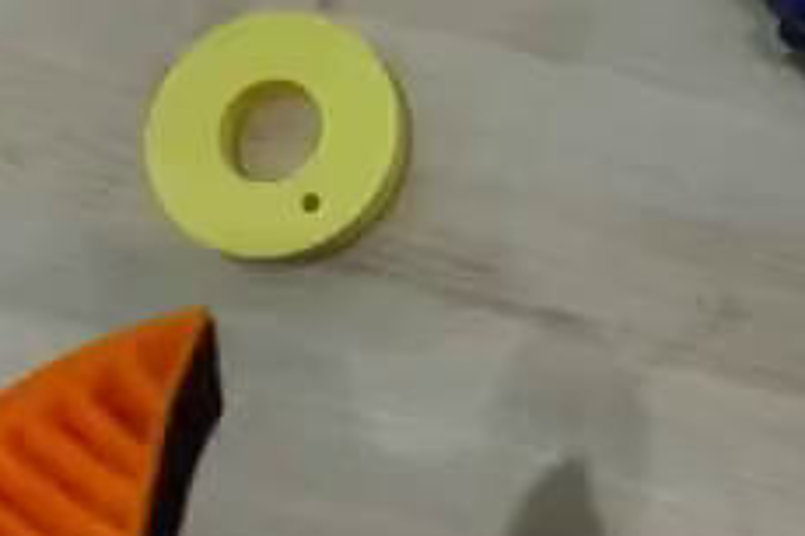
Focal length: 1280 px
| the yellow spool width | 93 mm |
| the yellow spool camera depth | 429 mm |
